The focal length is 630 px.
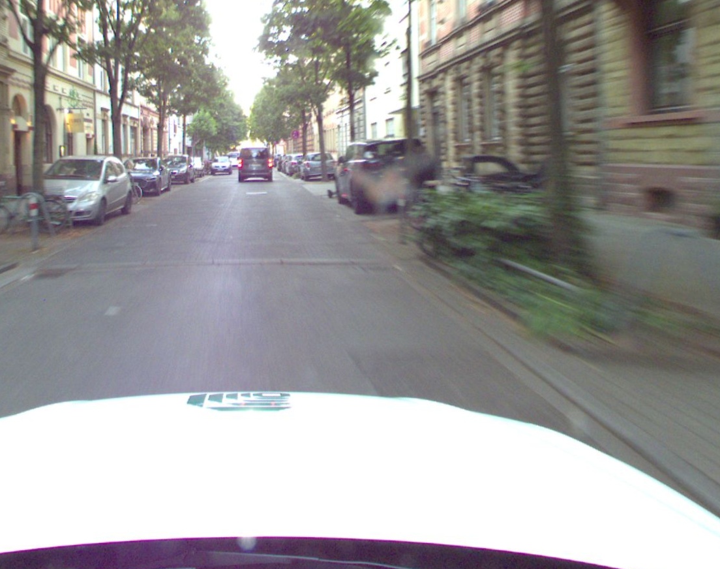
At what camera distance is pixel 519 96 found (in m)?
16.2

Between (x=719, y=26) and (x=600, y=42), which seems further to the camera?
(x=600, y=42)

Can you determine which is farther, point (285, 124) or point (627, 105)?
point (285, 124)

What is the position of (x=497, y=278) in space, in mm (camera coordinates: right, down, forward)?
(1336, -105, 7054)

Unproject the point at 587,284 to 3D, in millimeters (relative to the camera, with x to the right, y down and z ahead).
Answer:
(2206, -69, 7152)

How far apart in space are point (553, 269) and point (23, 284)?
6.40 metres

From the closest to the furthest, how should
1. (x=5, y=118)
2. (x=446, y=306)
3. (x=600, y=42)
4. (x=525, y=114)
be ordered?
(x=446, y=306) → (x=600, y=42) → (x=525, y=114) → (x=5, y=118)

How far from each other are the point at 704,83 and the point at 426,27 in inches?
606

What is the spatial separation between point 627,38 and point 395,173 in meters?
5.23

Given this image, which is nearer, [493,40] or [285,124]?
[493,40]

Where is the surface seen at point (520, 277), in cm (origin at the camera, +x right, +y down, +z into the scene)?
(152, -12, 694)

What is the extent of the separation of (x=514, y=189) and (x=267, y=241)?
4.23m

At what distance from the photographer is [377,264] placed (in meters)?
9.49

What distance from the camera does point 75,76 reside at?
84.8ft

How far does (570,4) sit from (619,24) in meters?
1.62

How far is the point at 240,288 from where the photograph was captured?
295 inches

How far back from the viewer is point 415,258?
9.74 m

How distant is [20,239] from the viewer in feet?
37.6

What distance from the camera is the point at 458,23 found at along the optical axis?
19796 millimetres

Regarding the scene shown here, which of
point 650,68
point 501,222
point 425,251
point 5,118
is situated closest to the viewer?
point 501,222

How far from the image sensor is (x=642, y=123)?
1180 centimetres

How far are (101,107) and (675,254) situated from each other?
29.1 m

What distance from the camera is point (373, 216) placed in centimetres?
1507
